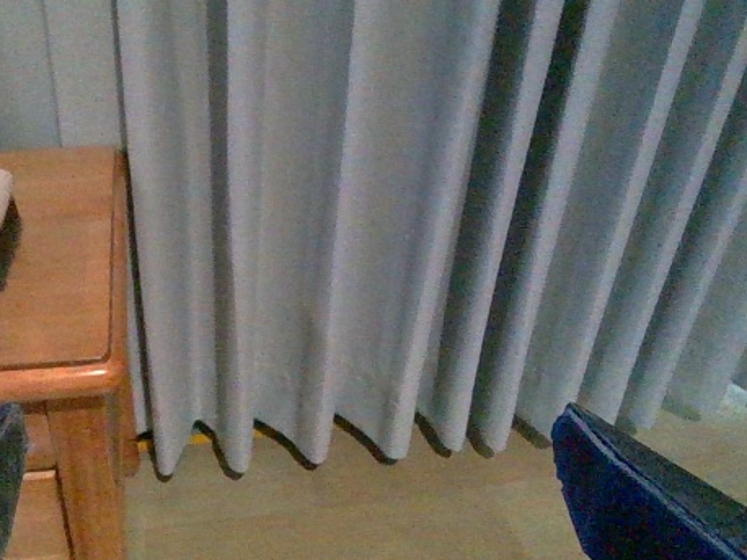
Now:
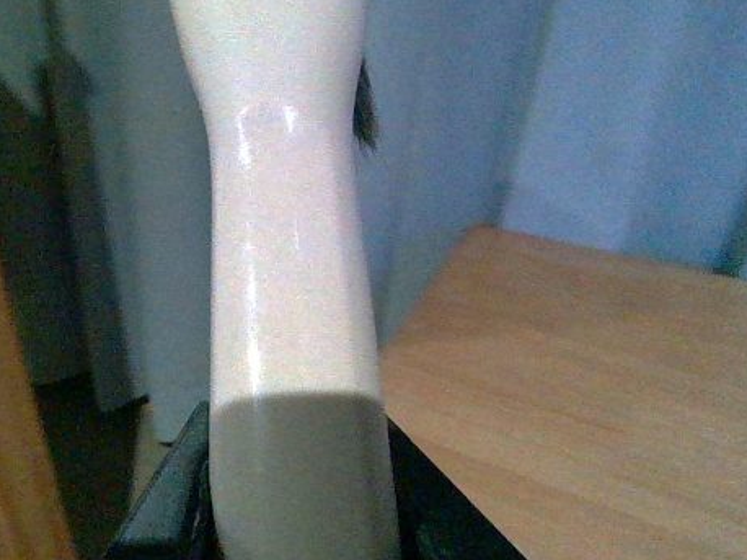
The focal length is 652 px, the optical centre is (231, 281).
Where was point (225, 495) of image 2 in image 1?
moved
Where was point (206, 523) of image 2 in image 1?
on the gripper
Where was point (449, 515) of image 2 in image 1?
on the gripper
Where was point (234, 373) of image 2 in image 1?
moved
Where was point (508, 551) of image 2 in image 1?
on the gripper
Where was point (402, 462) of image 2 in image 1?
on the gripper
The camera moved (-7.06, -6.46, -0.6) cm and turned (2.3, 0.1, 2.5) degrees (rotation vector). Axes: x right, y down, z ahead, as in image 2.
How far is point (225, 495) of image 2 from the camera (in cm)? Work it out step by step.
In image 1: it moved, so can't triangulate
Depth by eye ≈ 7.7 cm
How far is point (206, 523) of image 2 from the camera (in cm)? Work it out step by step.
In image 1: it moves with the camera, so can't triangulate
Depth by eye ≈ 7.7 cm
